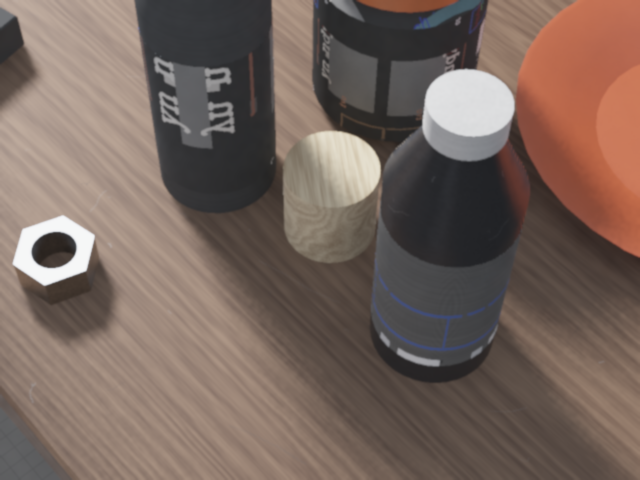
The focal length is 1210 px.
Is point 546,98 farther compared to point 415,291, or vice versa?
point 546,98

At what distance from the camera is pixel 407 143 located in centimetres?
44.0

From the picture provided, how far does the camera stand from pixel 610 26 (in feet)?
2.042

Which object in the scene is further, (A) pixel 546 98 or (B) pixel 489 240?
(A) pixel 546 98

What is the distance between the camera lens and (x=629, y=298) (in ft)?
1.782

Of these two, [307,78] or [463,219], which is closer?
[463,219]

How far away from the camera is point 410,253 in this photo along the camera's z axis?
448mm

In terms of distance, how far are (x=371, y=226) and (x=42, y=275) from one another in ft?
0.482

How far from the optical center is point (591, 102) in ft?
1.977

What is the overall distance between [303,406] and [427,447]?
5.5 centimetres

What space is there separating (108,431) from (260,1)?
187mm

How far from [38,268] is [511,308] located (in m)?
0.209

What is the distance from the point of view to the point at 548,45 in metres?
0.608

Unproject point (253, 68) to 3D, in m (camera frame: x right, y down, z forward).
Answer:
(-0.027, -0.071, 0.500)

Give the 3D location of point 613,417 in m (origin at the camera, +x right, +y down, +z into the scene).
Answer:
(0.123, 0.075, 0.509)

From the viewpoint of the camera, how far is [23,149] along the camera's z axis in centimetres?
58.8

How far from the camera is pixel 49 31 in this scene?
0.634 metres
